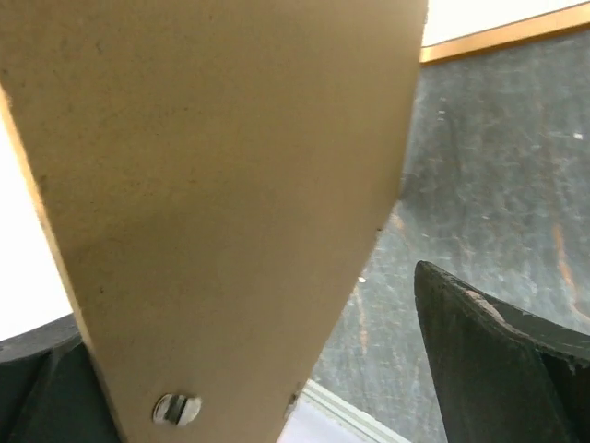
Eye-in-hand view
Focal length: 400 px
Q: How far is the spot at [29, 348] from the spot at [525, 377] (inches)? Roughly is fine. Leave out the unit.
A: 4
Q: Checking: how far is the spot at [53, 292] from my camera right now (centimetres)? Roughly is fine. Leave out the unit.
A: 61
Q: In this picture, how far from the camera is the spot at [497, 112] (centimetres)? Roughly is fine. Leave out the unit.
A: 38
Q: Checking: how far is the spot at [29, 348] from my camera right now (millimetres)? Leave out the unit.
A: 75
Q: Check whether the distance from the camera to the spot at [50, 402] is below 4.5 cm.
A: Nope.
